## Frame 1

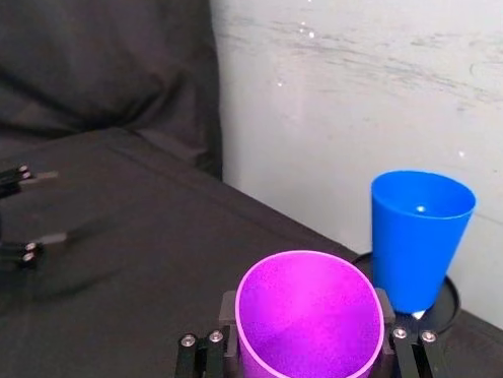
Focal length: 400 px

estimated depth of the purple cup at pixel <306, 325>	0.172 m
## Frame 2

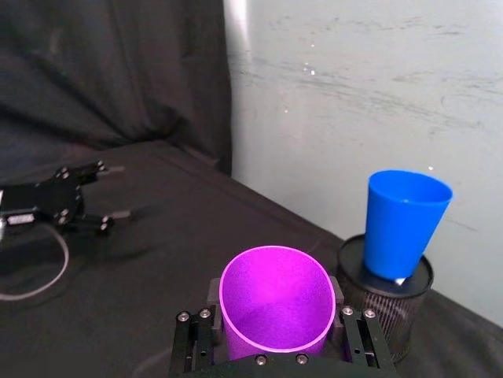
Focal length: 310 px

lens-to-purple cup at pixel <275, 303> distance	0.171 m
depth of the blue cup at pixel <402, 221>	0.230 m
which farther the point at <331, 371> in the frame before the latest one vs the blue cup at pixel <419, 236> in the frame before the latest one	the blue cup at pixel <419, 236> in the frame before the latest one
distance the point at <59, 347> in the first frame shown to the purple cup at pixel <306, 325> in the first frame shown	0.291 m
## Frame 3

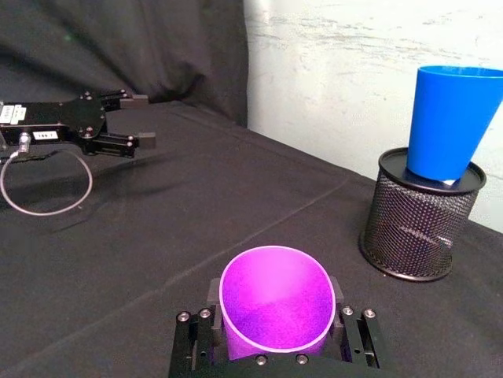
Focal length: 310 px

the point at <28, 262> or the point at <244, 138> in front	the point at <28, 262>
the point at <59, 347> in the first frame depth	0.371 m
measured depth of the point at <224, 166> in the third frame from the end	1.124 m
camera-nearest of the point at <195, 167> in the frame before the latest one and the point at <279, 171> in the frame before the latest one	the point at <195, 167> in the frame before the latest one
